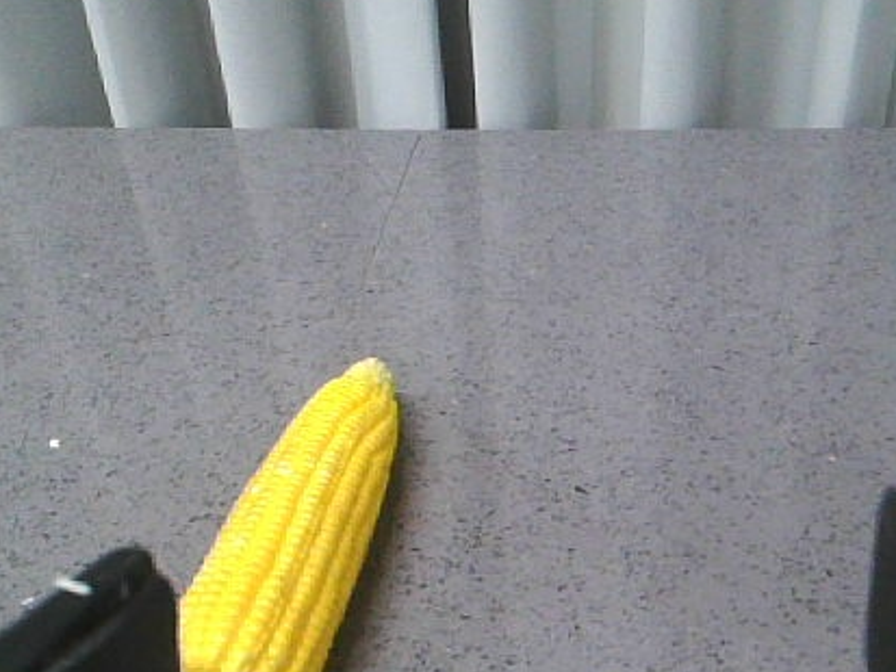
TCP to the corn located at (263,608) along tool axis: 0.181 metres
